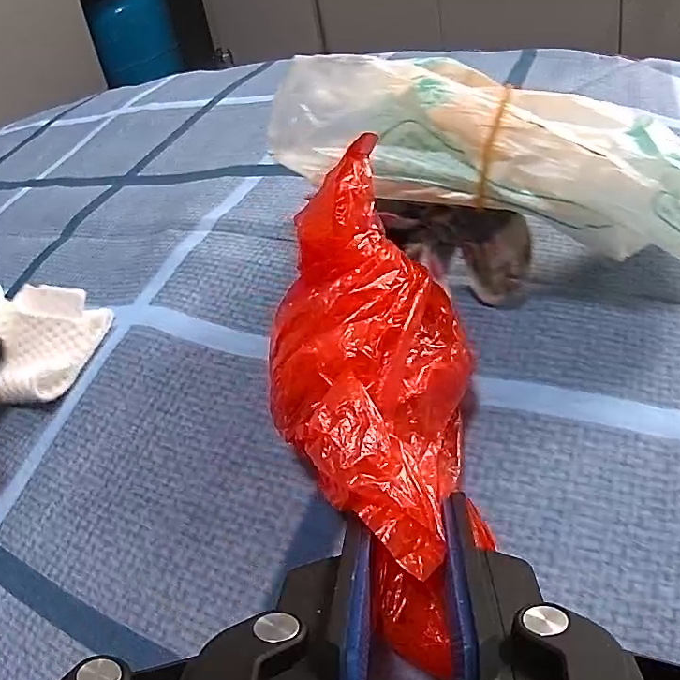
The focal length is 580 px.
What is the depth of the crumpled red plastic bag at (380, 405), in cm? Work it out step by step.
Actual size ≈ 4.4 cm
Edges: (269, 398), (461, 411)
Size in pixels = √((461 − 269)² + (411 − 398)²) = 192 px
Depth = focal length × actual size / size in pixels = 580 × 4.4 / 192 = 13.3 cm
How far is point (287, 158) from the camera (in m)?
0.179
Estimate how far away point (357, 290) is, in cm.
13.3
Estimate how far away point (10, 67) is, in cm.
109.1
